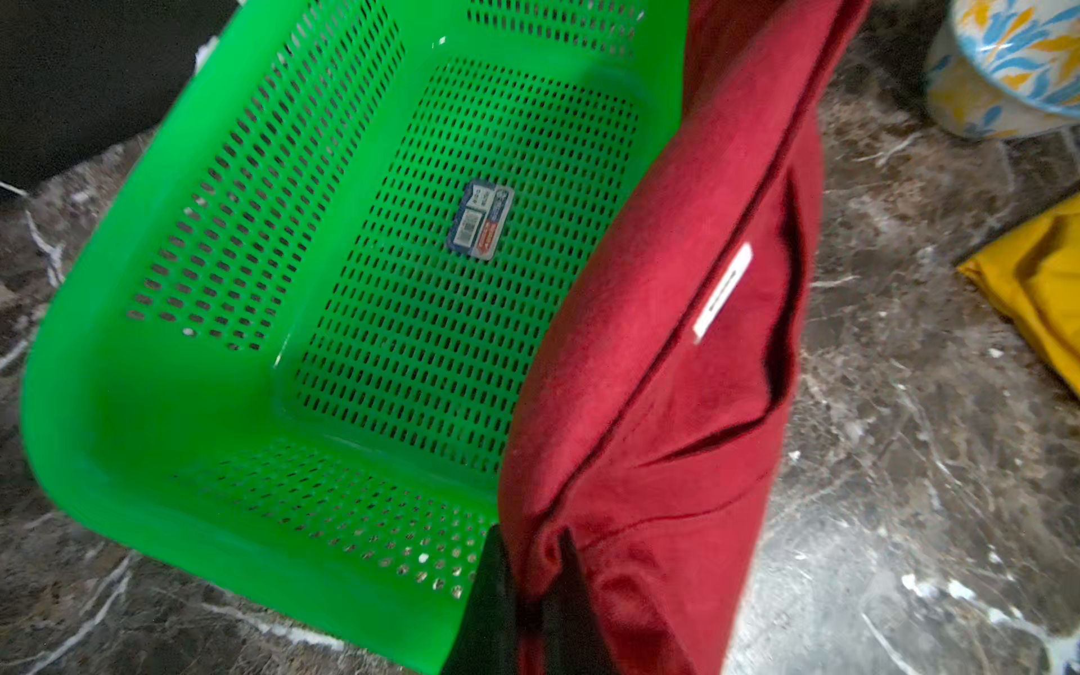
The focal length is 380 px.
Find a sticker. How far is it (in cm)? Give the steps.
Pixel: (485, 200)
Endpoints: (467, 254), (493, 183)
Size in pixels = sqrt((493 - 467)^2 + (254 - 183)^2) = 76 px
True size ≈ 5.2 cm
Distance from the camera = focal length * true size / size in pixels = 380 * 5.2 / 76 = 26.0 cm
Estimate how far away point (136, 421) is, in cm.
16.7
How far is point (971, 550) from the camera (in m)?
0.216
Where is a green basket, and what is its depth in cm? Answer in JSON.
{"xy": [279, 361], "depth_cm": 23.7}
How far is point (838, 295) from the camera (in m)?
0.259
